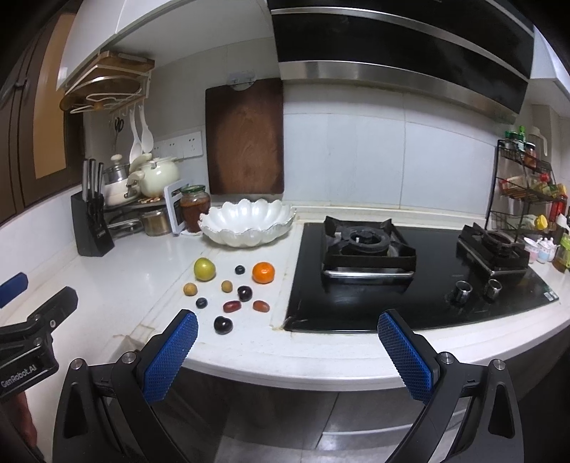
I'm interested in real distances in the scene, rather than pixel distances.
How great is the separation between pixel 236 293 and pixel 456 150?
83.3cm

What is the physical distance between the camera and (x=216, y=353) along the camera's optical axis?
27.5cm

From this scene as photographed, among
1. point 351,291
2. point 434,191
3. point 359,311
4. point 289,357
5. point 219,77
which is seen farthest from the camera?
point 434,191

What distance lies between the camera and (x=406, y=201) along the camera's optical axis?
678 millimetres

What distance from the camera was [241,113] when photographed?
597 millimetres

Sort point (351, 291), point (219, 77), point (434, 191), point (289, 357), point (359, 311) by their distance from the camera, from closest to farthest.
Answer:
point (289, 357), point (359, 311), point (351, 291), point (219, 77), point (434, 191)

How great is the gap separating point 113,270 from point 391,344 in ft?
2.176

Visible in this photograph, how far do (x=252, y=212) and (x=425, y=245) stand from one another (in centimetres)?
55.8

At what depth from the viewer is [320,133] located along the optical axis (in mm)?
625

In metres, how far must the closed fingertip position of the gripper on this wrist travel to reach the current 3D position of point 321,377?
0.176

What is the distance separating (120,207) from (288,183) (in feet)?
1.998

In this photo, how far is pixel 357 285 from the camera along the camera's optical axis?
0.404 meters

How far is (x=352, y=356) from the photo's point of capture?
0.867 ft

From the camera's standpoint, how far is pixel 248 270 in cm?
47.3

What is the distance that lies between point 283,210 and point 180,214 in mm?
342

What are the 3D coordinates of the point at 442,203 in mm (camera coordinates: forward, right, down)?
(655, 569, -153)

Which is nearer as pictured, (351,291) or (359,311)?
(359,311)

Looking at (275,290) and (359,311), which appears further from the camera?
(275,290)

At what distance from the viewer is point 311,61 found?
42.8 centimetres

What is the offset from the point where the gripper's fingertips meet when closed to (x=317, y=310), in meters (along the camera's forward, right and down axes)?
(0.217, 0.046, 0.070)

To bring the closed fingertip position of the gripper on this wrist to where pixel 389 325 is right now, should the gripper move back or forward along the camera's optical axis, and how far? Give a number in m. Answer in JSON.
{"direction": "back", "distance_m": 0.035}

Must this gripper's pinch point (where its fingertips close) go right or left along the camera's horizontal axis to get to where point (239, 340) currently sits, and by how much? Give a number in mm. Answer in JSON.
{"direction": "left", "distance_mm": 74}

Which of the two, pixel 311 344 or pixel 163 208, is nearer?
pixel 311 344

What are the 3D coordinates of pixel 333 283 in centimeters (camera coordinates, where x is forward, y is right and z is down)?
(41.3, 8.7, 7.4)

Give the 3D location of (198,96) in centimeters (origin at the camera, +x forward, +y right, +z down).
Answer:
(59.8, -31.7, -52.6)

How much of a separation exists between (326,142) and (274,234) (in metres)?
0.351

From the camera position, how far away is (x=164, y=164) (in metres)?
0.616
